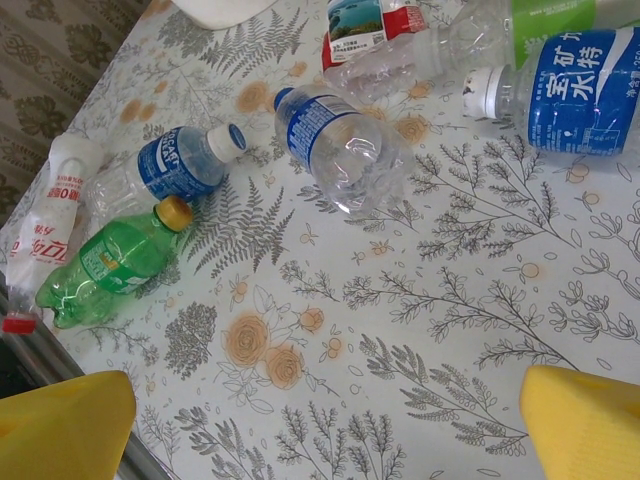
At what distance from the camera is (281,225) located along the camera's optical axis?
32.6 centimetres

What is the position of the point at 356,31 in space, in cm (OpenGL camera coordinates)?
(2.8, 17.1, -31.9)

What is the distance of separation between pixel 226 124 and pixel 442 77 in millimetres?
182

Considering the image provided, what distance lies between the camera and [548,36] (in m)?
0.226

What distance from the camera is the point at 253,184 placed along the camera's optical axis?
359 mm

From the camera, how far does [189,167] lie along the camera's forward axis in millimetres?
333

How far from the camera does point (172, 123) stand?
46.2 cm

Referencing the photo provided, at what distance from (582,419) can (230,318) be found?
272mm

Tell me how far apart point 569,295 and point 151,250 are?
309 millimetres

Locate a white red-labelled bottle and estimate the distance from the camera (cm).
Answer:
[55, 225], 43.4 cm

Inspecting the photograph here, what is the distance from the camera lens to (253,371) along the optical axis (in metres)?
0.287

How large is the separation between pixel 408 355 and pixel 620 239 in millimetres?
135

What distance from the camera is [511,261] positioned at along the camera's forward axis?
23.3 centimetres

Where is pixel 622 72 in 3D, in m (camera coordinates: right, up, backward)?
(0.143, 0.080, -0.184)

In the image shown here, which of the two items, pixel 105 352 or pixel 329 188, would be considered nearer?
pixel 329 188

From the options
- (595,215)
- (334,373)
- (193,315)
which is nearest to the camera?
(595,215)

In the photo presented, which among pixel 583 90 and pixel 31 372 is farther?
pixel 31 372

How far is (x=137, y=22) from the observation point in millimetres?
622
